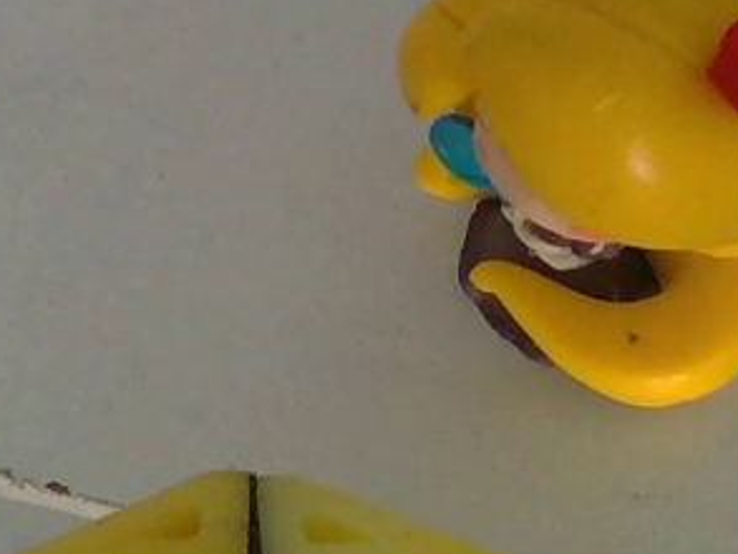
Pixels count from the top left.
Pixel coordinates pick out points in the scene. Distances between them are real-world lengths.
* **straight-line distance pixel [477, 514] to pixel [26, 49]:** 9.6 centimeters
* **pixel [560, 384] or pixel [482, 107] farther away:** Pixel [560, 384]
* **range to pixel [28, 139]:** 14.1 centimeters
